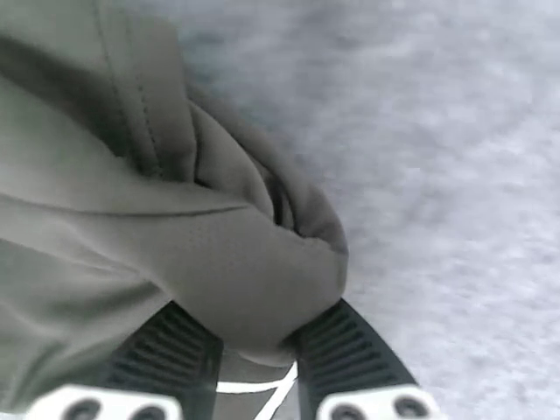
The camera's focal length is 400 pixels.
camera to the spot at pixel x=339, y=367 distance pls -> 8.7 cm
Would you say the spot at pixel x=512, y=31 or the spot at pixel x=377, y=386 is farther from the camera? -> the spot at pixel x=512, y=31
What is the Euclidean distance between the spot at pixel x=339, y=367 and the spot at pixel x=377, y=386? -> 0.9 cm
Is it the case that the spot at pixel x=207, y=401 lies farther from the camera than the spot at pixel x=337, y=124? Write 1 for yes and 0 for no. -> 0
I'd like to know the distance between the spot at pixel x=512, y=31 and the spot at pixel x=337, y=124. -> 5.1 cm
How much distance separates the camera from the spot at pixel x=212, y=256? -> 10.0 cm
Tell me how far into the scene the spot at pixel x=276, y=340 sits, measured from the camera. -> 10.5 cm
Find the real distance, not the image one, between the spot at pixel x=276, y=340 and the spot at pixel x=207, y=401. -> 2.4 cm
